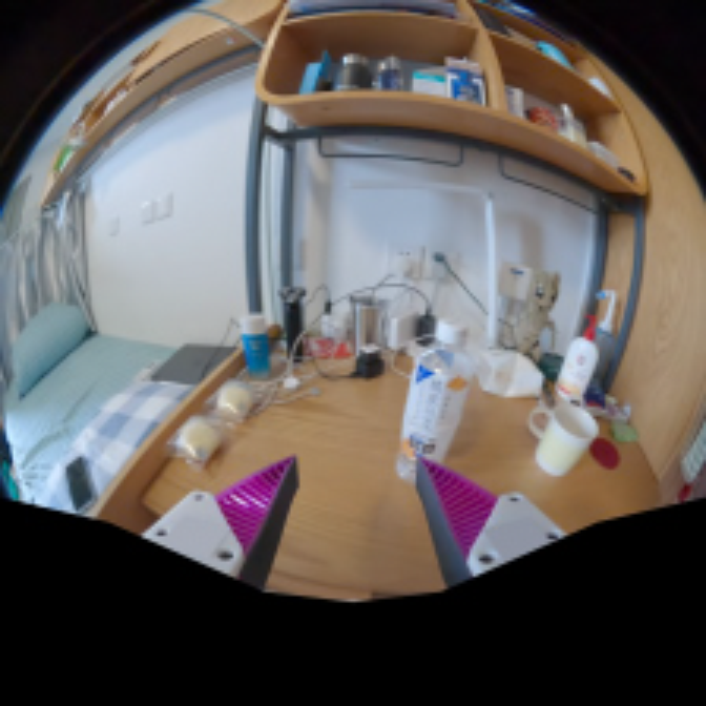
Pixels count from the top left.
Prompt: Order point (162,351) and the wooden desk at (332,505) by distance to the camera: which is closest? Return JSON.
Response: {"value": "wooden desk at (332,505)"}

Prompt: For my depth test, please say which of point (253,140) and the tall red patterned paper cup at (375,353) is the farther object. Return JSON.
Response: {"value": null}

